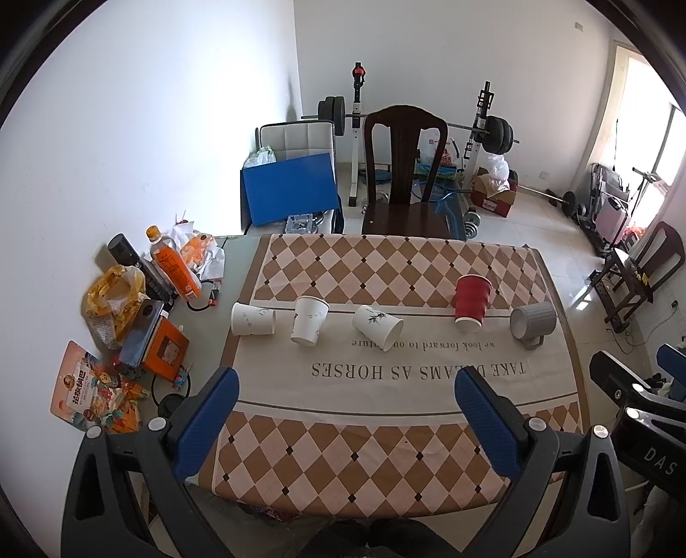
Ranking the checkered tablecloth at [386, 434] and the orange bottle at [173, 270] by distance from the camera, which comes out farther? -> the orange bottle
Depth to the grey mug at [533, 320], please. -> 49.7 cm
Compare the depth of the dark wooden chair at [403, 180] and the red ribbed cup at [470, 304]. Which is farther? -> the dark wooden chair
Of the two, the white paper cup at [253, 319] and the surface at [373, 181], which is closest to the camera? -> the white paper cup at [253, 319]
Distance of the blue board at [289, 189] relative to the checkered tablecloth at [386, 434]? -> 114.9 cm
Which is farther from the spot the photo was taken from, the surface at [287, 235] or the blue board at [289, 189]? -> the blue board at [289, 189]
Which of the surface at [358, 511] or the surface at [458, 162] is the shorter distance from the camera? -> the surface at [358, 511]
